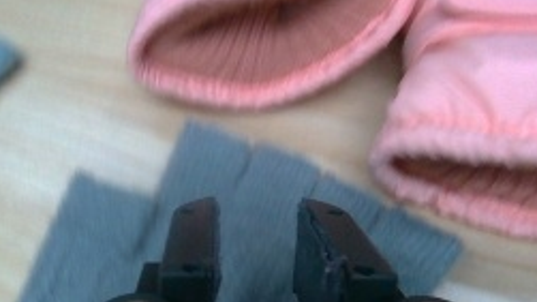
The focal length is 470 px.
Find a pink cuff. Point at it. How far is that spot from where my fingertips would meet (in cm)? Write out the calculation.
Where the fingertips would meet: at (247, 245), depth ≈ 11.2 cm
Pink cuff: at (257, 31), depth ≈ 16.0 cm
Forward = object depth - fingertip depth = 16.0 - 11.2 = 4.8 cm
Right of the fingertips ≈ 0.7 cm
Down from the fingertips ≈ -7.1 cm
Total distance = √(forward² + right² + down²) = √(4.8² + 0.7² + (-7.1)²) = 8.6 cm
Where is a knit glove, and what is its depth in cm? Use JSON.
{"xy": [523, 140], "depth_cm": 11.2}
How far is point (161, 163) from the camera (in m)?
0.17
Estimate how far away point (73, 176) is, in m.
0.17
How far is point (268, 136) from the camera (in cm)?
17.0
